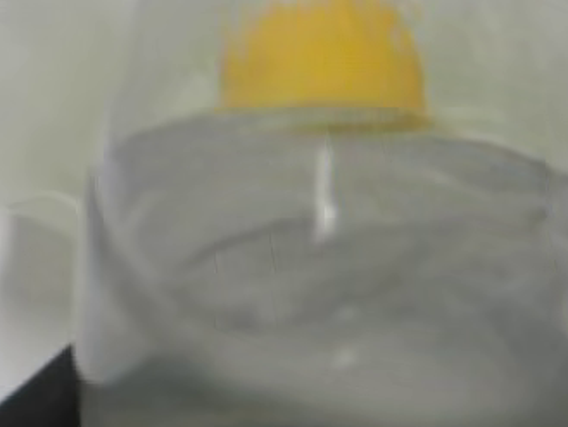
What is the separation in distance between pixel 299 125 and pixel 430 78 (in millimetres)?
67

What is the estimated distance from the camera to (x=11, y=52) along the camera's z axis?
251 millimetres

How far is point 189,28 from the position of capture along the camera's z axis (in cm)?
32.0

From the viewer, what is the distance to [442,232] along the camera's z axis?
246 millimetres

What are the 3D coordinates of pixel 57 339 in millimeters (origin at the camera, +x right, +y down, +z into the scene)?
(-58, 32, 223)

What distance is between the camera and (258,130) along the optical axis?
28.0cm

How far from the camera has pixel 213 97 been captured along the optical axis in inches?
11.56

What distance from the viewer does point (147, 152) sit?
269 millimetres

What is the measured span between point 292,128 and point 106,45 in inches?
2.72

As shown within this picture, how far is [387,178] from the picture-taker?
26.3 centimetres

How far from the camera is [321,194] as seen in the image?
25.4cm

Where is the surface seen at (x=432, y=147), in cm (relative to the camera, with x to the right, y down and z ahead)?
(5.0, -2.2, 28.1)

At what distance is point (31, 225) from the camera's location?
26.0cm

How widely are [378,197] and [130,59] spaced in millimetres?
106

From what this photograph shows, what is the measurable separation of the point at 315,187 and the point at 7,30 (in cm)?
10.2

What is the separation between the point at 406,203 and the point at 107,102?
106 millimetres

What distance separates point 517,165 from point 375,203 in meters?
0.059

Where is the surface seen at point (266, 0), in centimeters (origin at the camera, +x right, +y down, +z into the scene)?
(-0.7, -8.5, 33.6)
